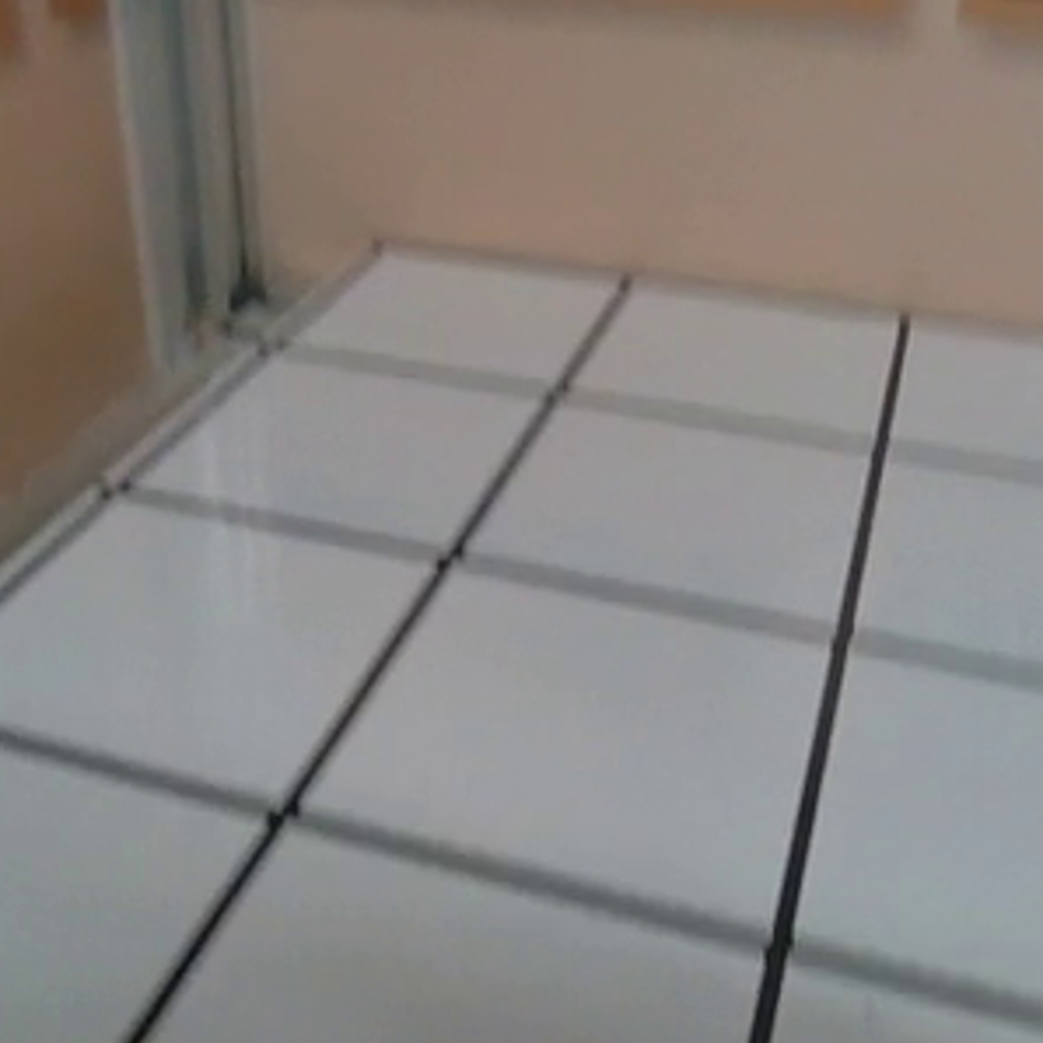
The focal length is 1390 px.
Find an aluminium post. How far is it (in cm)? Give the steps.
Location: (166, 22)
Endpoints: (113, 38), (245, 22)
Size in the image = sqrt((245 - 113)^2 + (38 - 22)^2) = 133 px
True size ≈ 5.0 cm
Distance from the camera = focal length * true size / size in the image = 1390 * 5.0 / 133 = 52.3 cm
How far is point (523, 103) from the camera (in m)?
0.497
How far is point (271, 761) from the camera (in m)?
0.294
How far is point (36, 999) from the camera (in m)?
0.242
